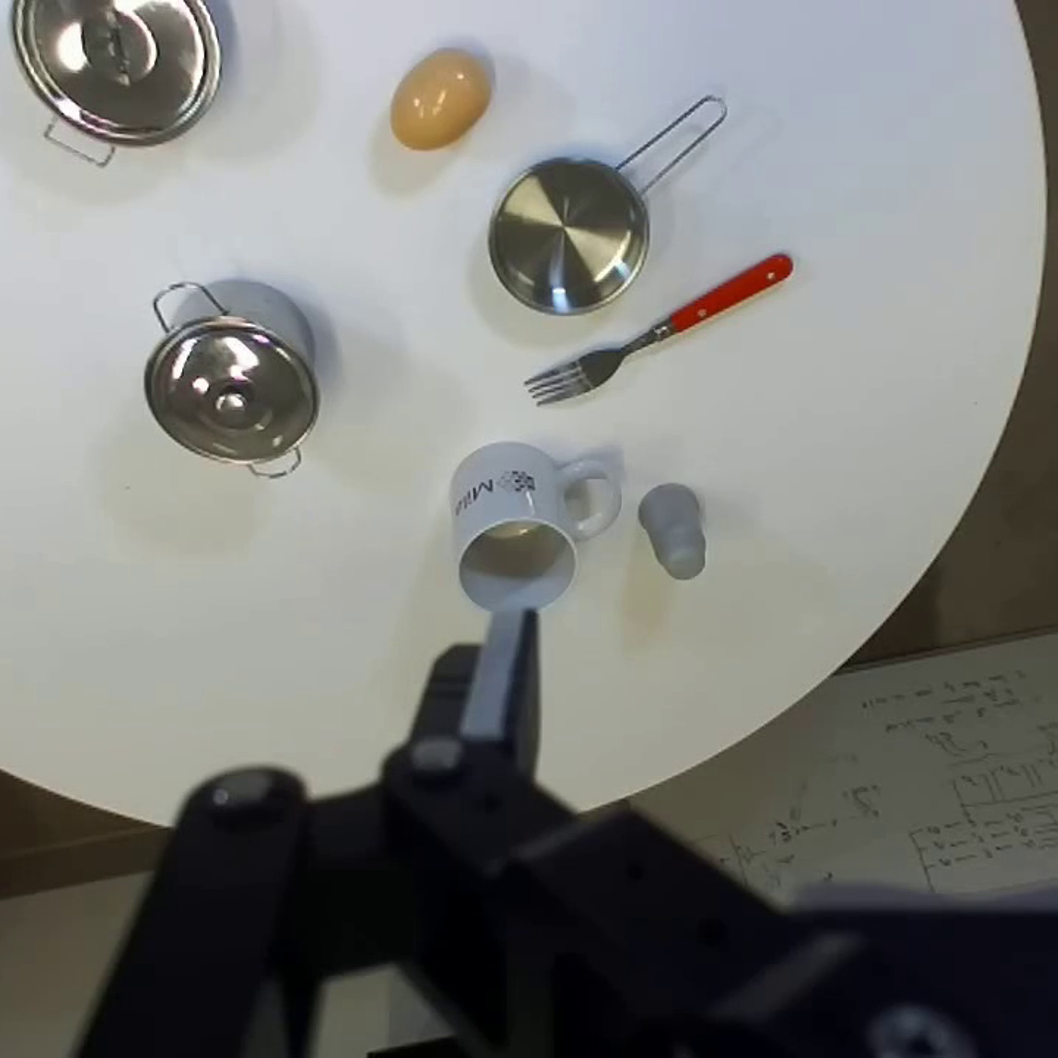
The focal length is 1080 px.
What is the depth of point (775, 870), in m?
1.51
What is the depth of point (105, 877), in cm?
180.5
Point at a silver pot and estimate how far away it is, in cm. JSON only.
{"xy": [229, 379], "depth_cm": 60.7}
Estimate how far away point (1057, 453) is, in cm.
169.9
